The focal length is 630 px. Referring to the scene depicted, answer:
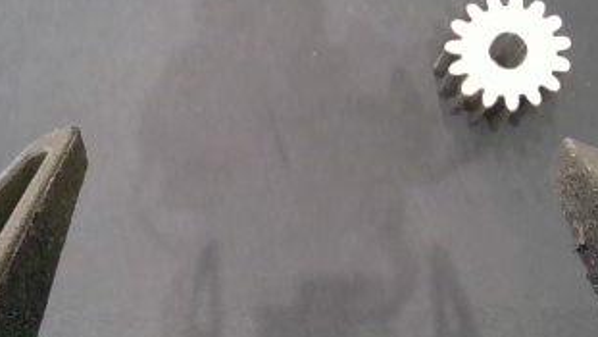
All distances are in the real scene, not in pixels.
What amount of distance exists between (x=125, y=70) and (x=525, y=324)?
0.218 meters

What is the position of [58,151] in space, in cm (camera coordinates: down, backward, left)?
(-0.3, -10.9, 4.3)

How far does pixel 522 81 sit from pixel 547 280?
0.088 metres

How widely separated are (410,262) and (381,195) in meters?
0.033

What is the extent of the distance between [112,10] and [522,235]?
0.221m

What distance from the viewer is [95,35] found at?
0.995ft

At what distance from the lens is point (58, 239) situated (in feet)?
0.352

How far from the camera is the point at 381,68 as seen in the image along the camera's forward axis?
0.971ft

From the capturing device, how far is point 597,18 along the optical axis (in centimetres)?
29.5

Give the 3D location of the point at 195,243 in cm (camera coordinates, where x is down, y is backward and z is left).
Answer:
(3.5, -28.8, 4.9)

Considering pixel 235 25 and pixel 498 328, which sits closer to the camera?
pixel 498 328

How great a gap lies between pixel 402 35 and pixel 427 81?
0.025 meters

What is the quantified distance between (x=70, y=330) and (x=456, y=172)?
19.2cm

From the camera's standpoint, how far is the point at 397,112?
29.3 cm

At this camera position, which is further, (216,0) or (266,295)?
(216,0)

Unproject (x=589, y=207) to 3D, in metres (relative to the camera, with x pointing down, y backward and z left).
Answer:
(0.007, -0.114, -0.052)

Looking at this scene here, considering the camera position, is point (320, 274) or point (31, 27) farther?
point (31, 27)

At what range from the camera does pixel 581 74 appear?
0.292m

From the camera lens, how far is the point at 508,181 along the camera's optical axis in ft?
0.937

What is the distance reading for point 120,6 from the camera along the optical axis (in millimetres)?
305

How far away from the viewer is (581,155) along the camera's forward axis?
0.120 metres
